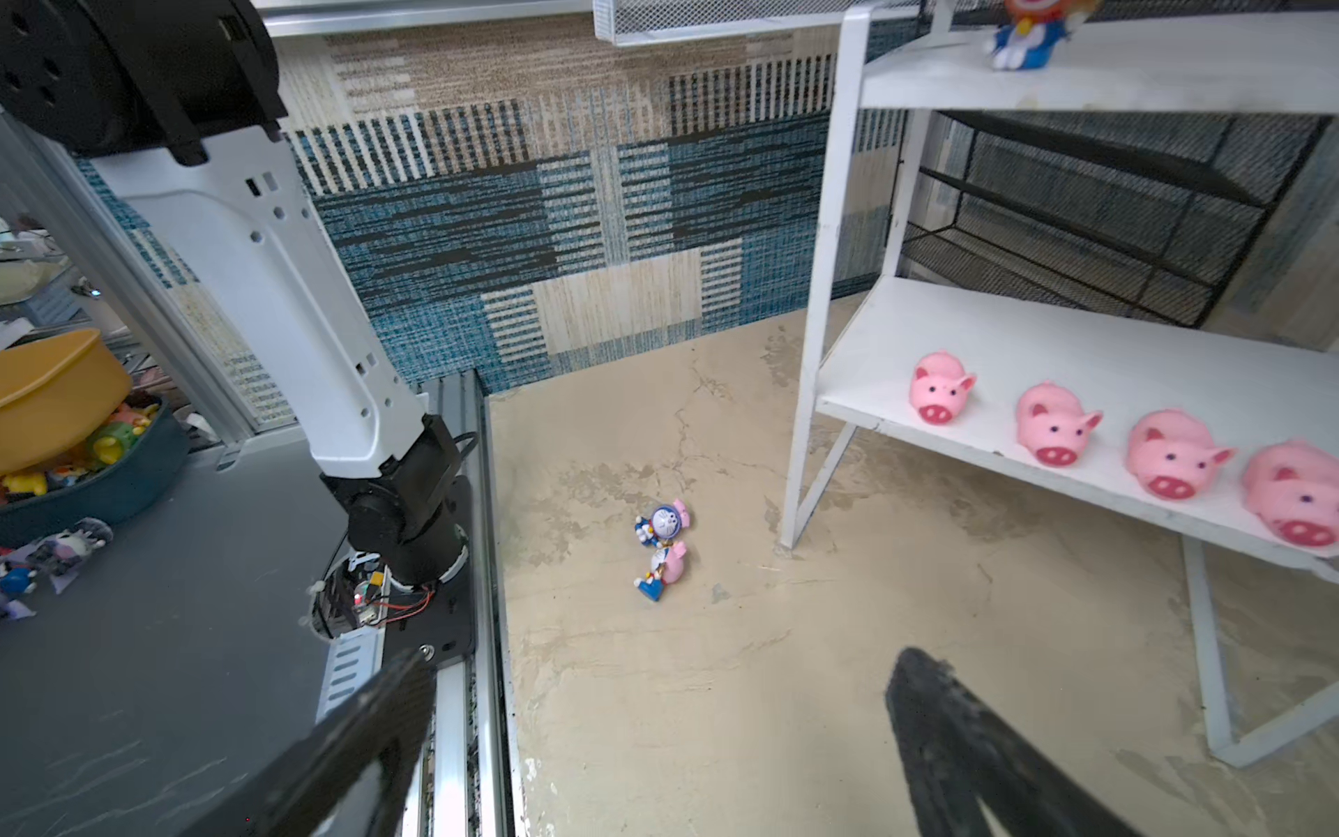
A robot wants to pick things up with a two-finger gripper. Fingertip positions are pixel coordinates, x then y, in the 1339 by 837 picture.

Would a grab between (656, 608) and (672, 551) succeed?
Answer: Yes

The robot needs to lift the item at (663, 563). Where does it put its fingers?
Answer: [[644, 564], [685, 591]]

